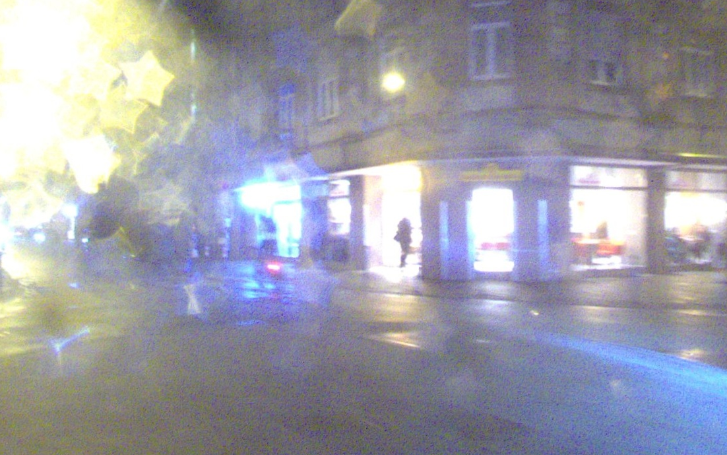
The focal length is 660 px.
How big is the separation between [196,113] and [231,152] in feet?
16.2

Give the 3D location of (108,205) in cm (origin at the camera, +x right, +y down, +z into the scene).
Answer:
(-2378, -202, 6066)

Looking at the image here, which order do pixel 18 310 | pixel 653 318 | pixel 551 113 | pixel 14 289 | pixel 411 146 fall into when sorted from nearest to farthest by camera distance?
pixel 653 318 < pixel 18 310 < pixel 551 113 < pixel 411 146 < pixel 14 289

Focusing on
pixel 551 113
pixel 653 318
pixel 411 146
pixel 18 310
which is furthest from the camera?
pixel 411 146

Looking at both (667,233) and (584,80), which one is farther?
(667,233)

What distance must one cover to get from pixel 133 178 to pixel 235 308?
4229 cm

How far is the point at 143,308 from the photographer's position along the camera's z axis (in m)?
13.2

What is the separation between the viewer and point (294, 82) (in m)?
25.4

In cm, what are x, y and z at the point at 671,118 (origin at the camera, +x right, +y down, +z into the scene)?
(872, -301, 1885)

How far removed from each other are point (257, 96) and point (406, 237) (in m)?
12.5

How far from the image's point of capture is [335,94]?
75.1 feet

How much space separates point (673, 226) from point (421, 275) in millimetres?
7242

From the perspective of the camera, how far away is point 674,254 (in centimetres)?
1925

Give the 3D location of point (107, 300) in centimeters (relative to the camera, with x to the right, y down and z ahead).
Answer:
(-594, 165, 1513)

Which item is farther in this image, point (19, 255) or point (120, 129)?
point (120, 129)

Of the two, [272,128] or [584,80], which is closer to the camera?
[584,80]

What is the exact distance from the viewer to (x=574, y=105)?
17.0 metres

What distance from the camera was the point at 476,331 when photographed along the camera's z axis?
55.5 ft

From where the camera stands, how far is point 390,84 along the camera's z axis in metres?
20.3

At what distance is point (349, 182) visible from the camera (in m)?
20.9

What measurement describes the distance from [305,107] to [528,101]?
9996 millimetres

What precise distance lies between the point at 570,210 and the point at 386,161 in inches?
218

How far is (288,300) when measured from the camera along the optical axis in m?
13.8
